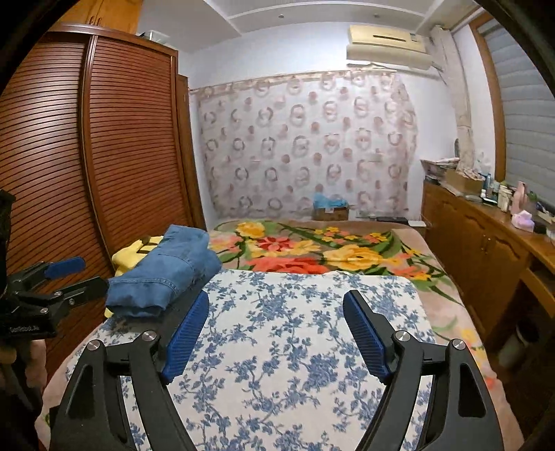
Depth reading at the surface at x=200, y=231? Give it in inches. -> 20.3
Is the surface at x=244, y=77 further away from the camera than the surface at x=302, y=293? -> Yes
I want to know how far the surface at x=302, y=293 is from the surface at x=244, y=77. Give it in inches. -> 88.1
Tell me the distance from the viewpoint to the surface at x=138, y=356. Give it in inches. -> 2.5
Could you estimate how far the surface at x=253, y=186 is from the camera? Give it in inches. -> 86.8
How far off is the surface at x=138, y=356 from the surface at x=369, y=317? Give it in inches. -> 4.1
From where the camera is, is the surface at x=403, y=91 the more distant one compared to the surface at x=369, y=317? -> Yes
